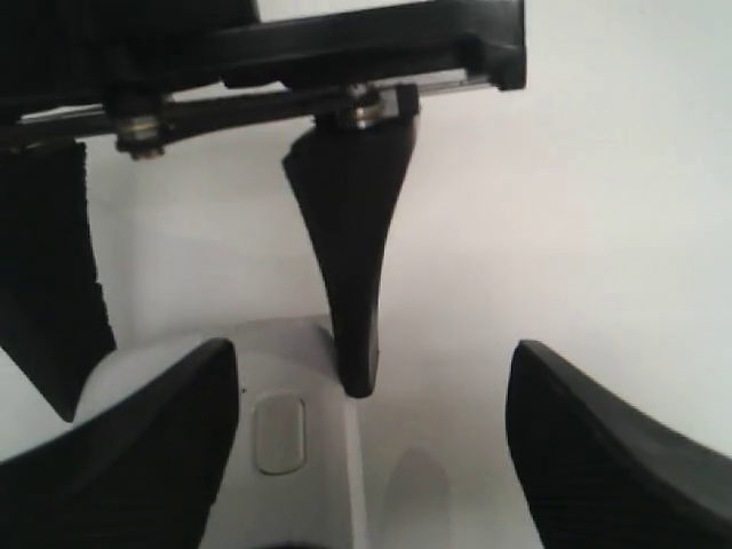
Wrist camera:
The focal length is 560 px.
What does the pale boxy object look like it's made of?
Probably plastic
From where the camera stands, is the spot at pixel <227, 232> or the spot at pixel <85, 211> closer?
The spot at pixel <85, 211>
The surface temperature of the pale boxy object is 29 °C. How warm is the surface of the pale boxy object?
Its surface is at 29 °C.
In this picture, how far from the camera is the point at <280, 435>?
13.7 cm
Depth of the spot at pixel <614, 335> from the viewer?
17.1 cm
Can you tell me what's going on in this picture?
Dark gripper parts reach over a pale, box-like object with a small rounded rectangle on its face, against a plain whitish background.
